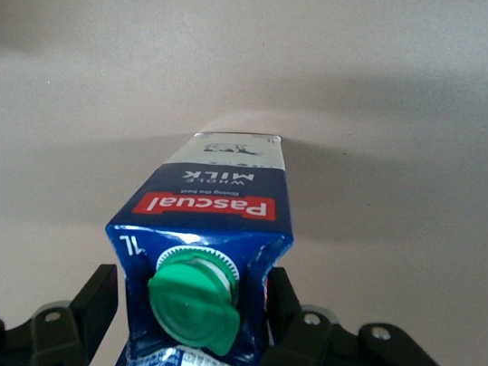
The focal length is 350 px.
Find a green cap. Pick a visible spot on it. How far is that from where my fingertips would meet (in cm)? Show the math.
Where the fingertips would meet: pixel (191, 293), depth ≈ 16.4 cm
Green cap: pixel (192, 303), depth ≈ 12.5 cm
Ahead = object depth - fingertip depth = 12.5 - 16.4 = -3.9 cm
Right of the fingertips ≈ 0.3 cm
Down from the fingertips ≈ -1.1 cm
Total distance = √(ahead² + right² + down²) = √((-3.9)² + 0.3² + (-1.1)²) = 4.1 cm
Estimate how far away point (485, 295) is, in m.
0.32
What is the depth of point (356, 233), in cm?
31.8
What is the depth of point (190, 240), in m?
0.13
